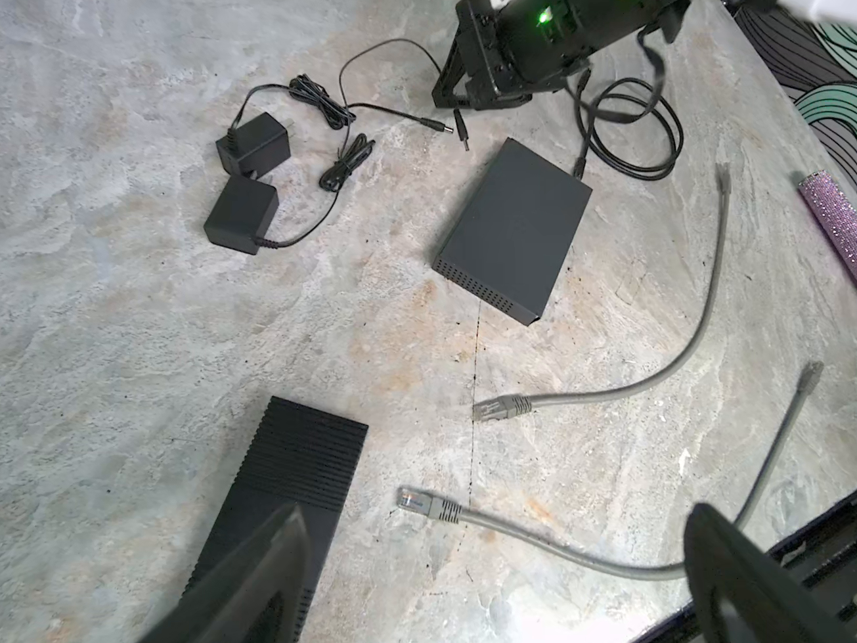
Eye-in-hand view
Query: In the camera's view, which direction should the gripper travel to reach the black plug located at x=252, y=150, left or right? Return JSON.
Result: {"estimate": "left"}
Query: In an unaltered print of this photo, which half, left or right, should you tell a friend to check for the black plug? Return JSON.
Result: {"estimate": "left"}
